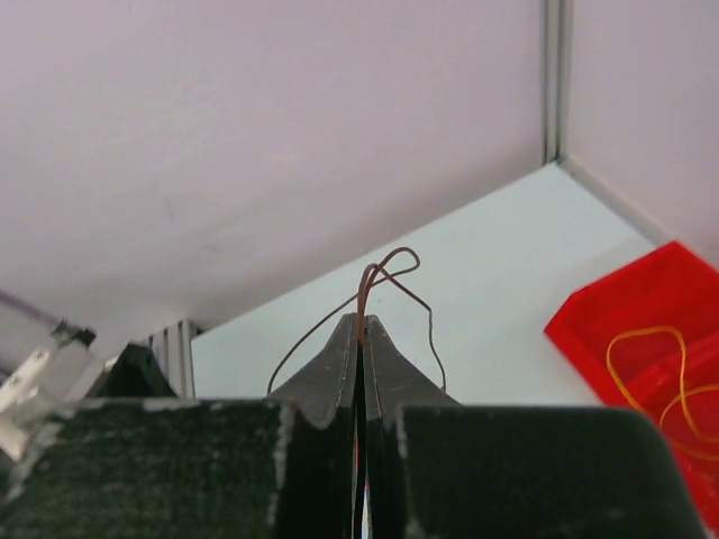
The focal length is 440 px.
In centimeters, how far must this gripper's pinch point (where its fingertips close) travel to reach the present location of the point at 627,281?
48.5

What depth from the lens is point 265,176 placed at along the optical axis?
0.657 metres

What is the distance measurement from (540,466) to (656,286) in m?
0.632

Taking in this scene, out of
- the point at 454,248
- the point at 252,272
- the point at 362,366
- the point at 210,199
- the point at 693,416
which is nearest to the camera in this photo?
the point at 362,366

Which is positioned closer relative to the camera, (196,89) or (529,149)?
(196,89)

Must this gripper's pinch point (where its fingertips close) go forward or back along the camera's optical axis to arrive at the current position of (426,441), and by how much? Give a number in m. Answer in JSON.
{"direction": "back", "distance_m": 0.117}

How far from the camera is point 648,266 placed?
515 mm

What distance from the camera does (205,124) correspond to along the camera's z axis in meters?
0.576

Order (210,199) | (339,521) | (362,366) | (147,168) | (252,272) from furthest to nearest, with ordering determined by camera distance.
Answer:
(252,272), (210,199), (147,168), (362,366), (339,521)

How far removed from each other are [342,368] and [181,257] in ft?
2.218

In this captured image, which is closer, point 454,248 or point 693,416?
point 693,416

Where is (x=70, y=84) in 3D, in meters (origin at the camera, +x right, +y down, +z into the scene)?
(-0.335, -0.214, 0.495)

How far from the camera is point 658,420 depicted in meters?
0.469

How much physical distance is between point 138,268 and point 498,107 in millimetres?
631

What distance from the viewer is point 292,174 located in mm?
669

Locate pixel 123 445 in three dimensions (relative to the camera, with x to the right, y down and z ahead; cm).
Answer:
(-1.8, 1.3, 3.2)

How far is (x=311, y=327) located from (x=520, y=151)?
484mm

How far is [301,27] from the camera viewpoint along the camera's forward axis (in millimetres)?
535

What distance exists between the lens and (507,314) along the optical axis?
1.996 feet

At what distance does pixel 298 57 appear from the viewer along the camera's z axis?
0.558 meters

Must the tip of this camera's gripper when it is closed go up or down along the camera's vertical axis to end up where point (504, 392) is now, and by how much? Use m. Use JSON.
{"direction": "down", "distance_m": 0.132}

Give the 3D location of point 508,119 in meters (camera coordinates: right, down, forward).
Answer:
(0.241, -0.256, 0.731)

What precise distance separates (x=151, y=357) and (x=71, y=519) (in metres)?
0.358

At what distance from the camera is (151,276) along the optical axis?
0.709 m

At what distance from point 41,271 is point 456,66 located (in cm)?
68.0

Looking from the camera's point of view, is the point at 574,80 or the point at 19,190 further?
the point at 574,80

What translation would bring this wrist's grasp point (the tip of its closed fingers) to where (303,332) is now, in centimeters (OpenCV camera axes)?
(-9.5, 7.9, 54.8)
